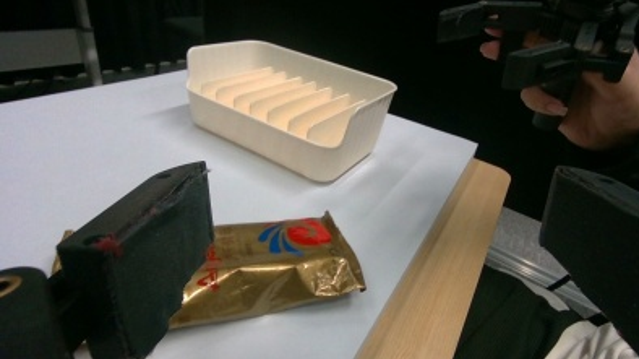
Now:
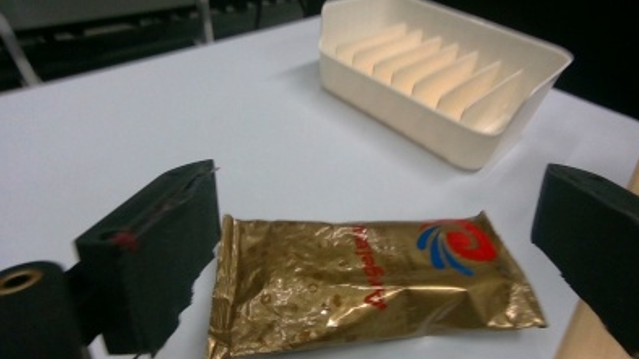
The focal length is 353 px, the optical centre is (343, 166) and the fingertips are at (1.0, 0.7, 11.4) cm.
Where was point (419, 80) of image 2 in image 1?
[272, 108]
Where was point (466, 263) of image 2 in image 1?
[301, 248]
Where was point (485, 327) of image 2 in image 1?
[314, 297]
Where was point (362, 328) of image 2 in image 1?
[196, 309]
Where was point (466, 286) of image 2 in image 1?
[295, 263]
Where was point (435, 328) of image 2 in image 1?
[272, 305]
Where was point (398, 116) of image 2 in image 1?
[258, 141]
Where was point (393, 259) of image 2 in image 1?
[233, 250]
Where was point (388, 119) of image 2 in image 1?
[252, 146]
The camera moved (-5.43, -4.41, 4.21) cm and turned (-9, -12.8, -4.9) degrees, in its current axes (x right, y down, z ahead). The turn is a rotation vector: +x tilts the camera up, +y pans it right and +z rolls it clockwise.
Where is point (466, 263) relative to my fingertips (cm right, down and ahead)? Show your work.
In image 1: (301, 248)
Lens distortion: small
Without the rotation = (301, 248) rotated by (9, 12.8, 4.9) degrees = (376, 190)
Shift in x = 376 − 466 = -90 px
Pixels from centre = 376 − 343 = 33 px
Depth = (focal length × move right − pixels from centre × move ahead) / shift = (353 × (-5.43) − 33 × 4.21) / (-90) = (-1916.79 − 138.93) / (-90) = -2055.72 / (-90) = 22.8 cm
Right of the camera = (x − centre x) × depth / focal length = (466 − 343) × 22.8 / 353 = 7.9 cm
Down from the camera = (y − centre y) × depth / focal length = (263 − 166) × 22.8 / 353 = 6.3 cm
Offset = (right, down, depth) − fingertips = (7.9, 6.3, 22.8) − (1.0, 0.7, 11.4) = (6.9, 5.6, 11.4) cm
Between the fingers? no
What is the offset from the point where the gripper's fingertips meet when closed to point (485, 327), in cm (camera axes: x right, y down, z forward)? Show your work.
In image 1: (314, 297)
Lens distortion: small
Without the rotation = (314, 297) rotated by (9, 12.8, 4.9) degrees = (384, 238)
Shift in x = 384 − 485 = -101 px
Pixels from centre = 384 − 343 = 41 px
Depth = (focal length × move right − pixels from centre × move ahead) / shift = (353 × (-5.43) − 41 × 4.21) / (-101) = (-1916.79 − 172.61) / (-101) = -2089.4 / (-101) = 20.7 cm
Right of the camera = (x − centre x) × depth / focal length = (485 − 343) × 20.7 / 353 = 8.3 cm
Down from the camera = (y − centre y) × depth / focal length = (327 − 166) × 20.7 / 353 = 9.4 cm
Offset = (right, down, depth) − fingertips = (8.3, 9.4, 20.7) − (1.0, 0.7, 11.4) = (7.3, 8.7, 9.3) cm
Between the fingers? no
